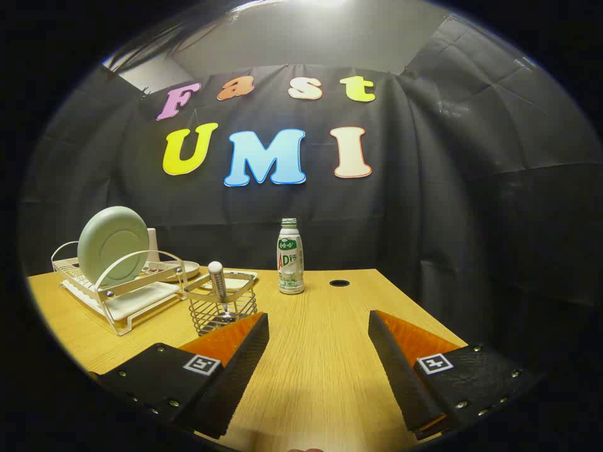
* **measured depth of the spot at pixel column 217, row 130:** 896 mm.
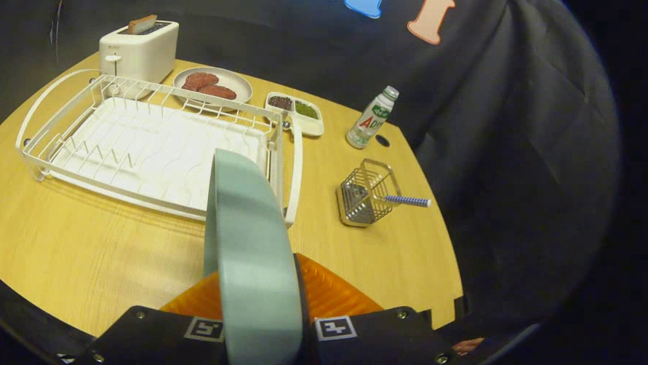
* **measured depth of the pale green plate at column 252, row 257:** 76 mm.
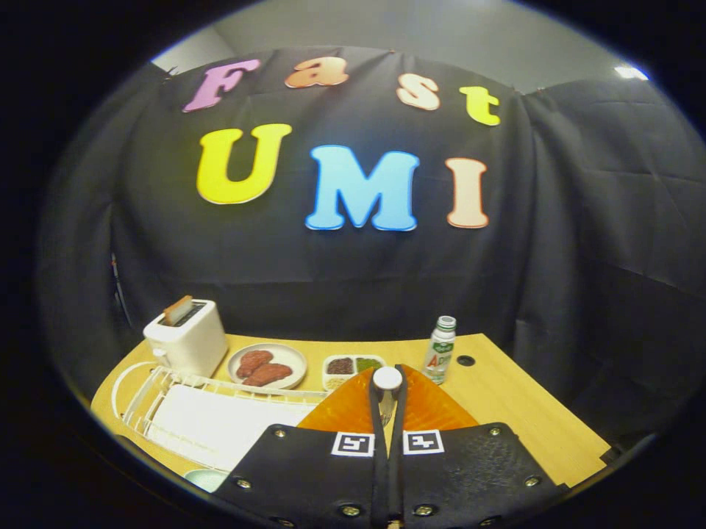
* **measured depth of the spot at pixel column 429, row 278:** 822 mm.
